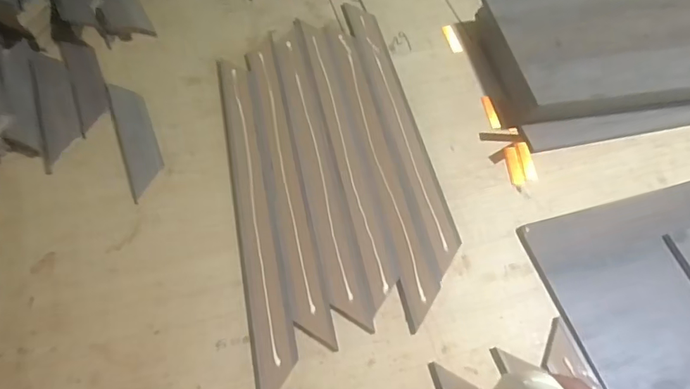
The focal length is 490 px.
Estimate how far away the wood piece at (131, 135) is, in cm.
69.2
